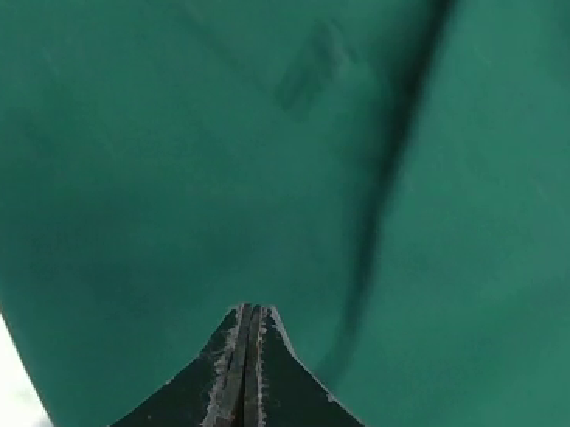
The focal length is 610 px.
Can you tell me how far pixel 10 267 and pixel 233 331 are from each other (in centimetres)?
10.7

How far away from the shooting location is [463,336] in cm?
25.9

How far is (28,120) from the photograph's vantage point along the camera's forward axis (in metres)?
0.185

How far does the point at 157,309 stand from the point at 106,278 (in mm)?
22

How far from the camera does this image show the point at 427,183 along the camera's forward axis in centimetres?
24.1

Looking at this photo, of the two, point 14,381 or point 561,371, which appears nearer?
point 14,381

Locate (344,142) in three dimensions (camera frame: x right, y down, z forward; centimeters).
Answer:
(2.3, -2.8, 23.5)

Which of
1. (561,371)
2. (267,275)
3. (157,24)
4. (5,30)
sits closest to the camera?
(5,30)

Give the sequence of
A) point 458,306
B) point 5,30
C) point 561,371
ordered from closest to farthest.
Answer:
point 5,30
point 458,306
point 561,371

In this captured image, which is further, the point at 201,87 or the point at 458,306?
the point at 458,306

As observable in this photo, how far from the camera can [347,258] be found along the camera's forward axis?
0.238 metres

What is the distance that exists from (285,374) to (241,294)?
0.420 ft

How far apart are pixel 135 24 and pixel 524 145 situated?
165mm

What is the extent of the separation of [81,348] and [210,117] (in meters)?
0.092

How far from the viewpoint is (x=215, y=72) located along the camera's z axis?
0.211 metres

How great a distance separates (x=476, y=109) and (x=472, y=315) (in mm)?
88

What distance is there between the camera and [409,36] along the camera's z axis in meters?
0.243

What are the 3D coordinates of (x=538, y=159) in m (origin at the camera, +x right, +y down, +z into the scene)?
(0.110, -0.024, 0.261)

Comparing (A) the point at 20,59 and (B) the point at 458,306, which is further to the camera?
(B) the point at 458,306

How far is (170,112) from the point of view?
20.5 centimetres

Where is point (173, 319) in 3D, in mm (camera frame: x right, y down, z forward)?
(-40, 38, 218)

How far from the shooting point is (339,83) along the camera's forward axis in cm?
23.2

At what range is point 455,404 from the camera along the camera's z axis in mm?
264
